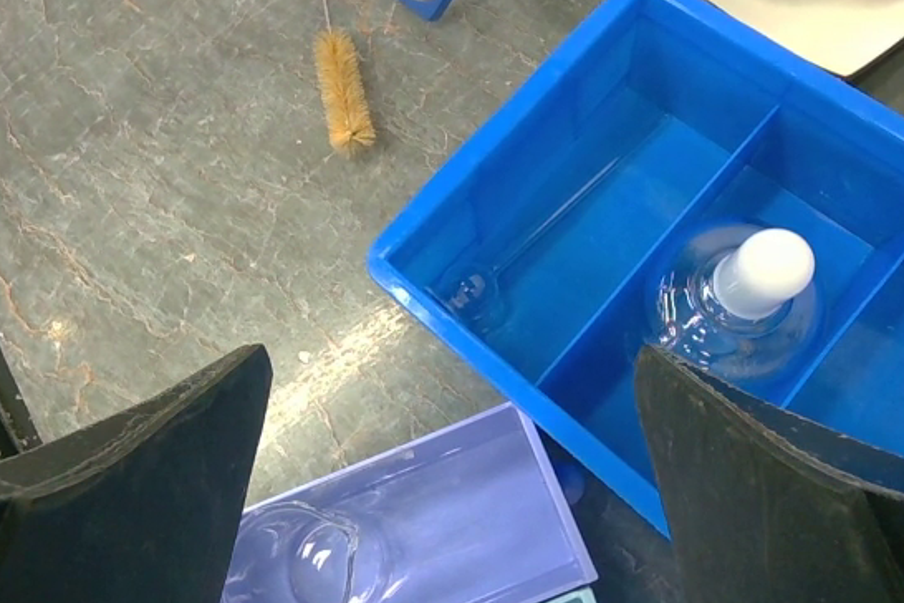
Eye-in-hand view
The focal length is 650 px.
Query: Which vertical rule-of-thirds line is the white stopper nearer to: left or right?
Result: right
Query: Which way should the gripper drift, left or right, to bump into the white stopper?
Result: right
